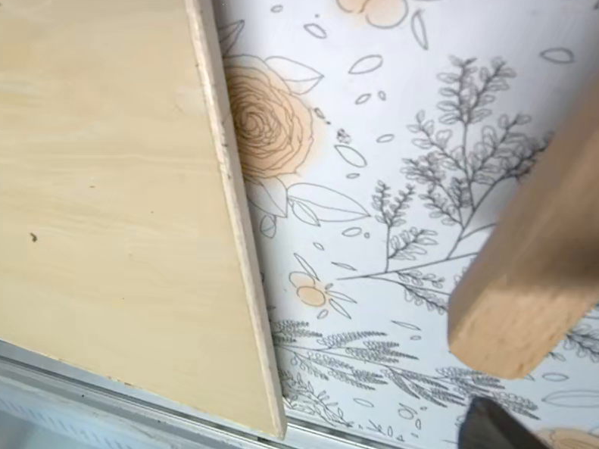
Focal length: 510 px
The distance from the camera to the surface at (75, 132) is 15.2 cm.
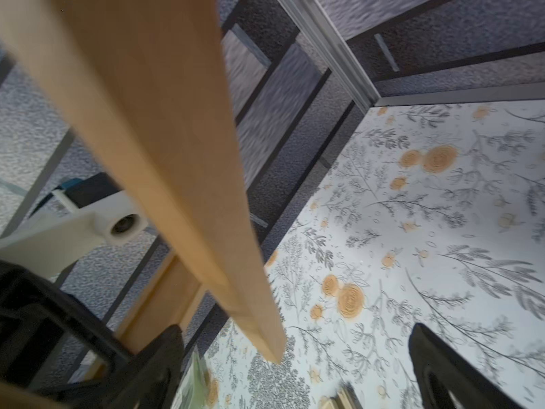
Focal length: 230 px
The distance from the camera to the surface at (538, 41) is 21.4 cm.
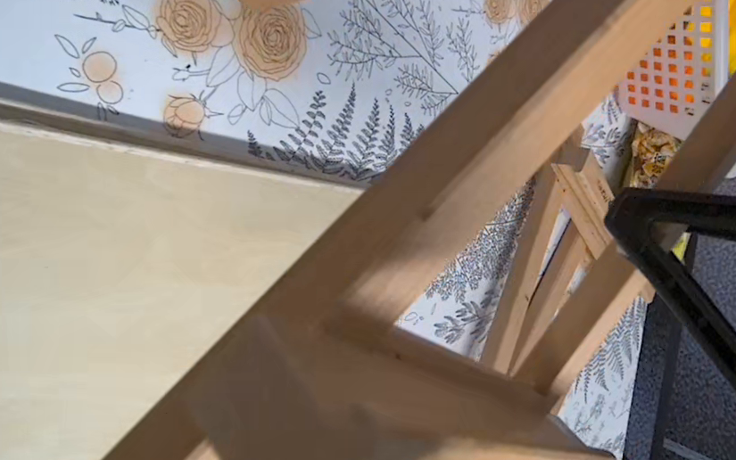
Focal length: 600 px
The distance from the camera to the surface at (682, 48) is 42.9 cm.
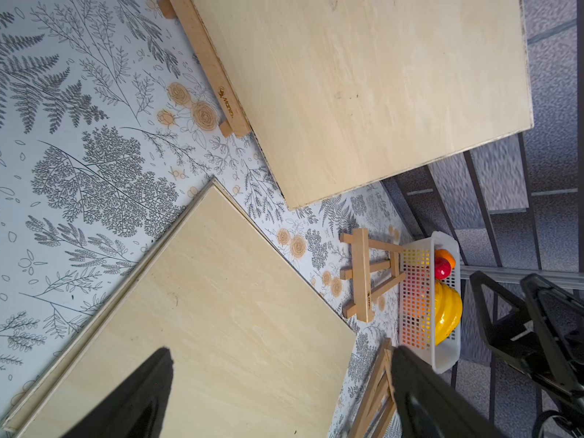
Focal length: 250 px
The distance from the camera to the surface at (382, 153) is 31.5 cm.
